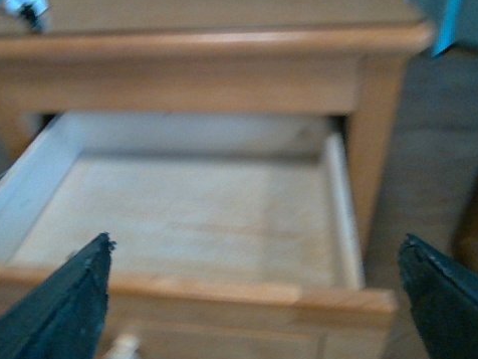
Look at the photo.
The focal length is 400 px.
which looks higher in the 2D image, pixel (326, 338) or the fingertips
The fingertips
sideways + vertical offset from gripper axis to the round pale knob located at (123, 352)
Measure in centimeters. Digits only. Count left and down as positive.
[7.5, 20.4]
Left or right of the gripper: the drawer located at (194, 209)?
left
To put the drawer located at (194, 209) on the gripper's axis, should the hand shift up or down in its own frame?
down
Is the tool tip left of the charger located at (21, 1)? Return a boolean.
False
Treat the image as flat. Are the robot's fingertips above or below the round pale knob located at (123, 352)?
Above
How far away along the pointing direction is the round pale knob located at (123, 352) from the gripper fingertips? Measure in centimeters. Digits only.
10.4
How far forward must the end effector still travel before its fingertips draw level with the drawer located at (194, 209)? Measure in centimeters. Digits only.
28.9
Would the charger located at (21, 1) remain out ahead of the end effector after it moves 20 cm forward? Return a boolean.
True
